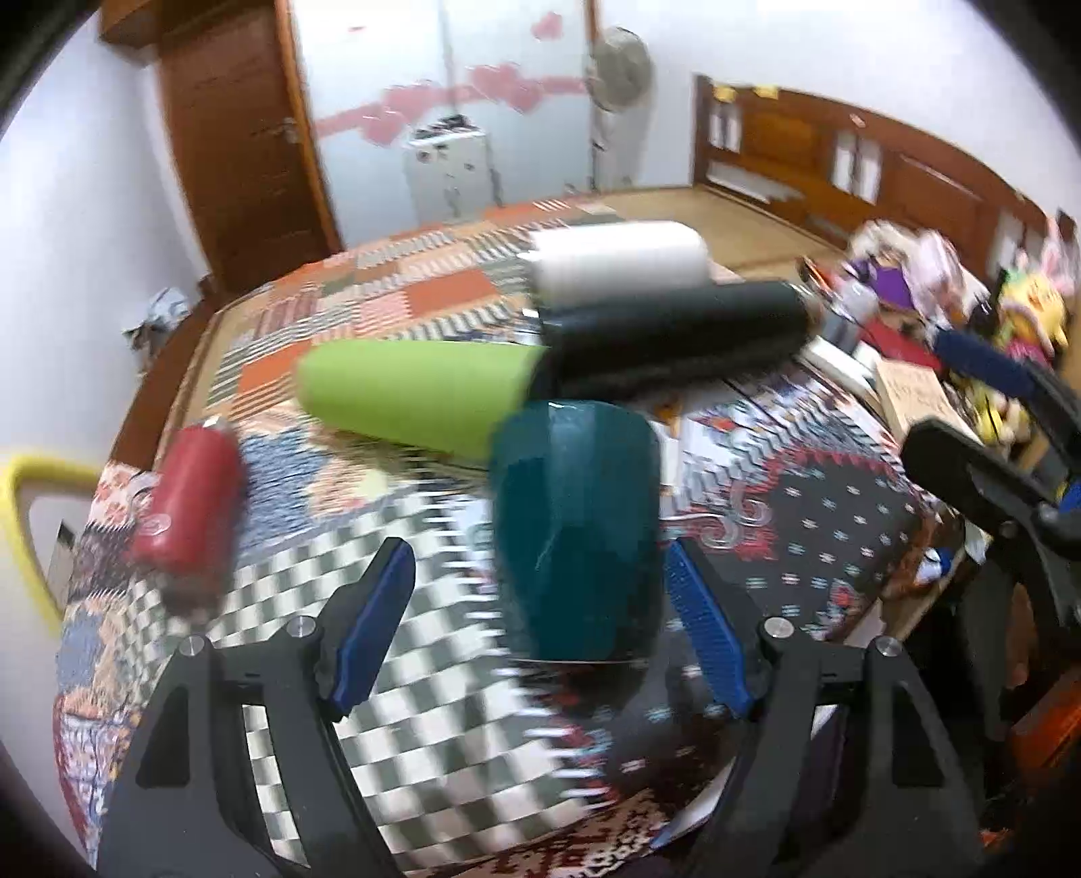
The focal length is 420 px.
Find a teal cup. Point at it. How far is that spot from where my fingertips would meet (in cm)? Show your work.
Where the fingertips would meet: at (540, 543), depth: about 13.1 cm
Teal cup: at (574, 527), depth: about 11.7 cm
Ahead = object depth - fingertip depth = 11.7 - 13.1 = -1.4 cm
Right of the fingertips: about 1.0 cm
Down from the fingertips: about -0.8 cm
Distance = sqrt(ahead^2 + right^2 + down^2) = sqrt((-1.4)^2 + 1.0^2 + (-0.8)^2) = 1.9 cm
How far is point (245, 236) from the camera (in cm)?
186.6
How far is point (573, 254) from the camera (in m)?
0.26
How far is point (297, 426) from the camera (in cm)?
28.4
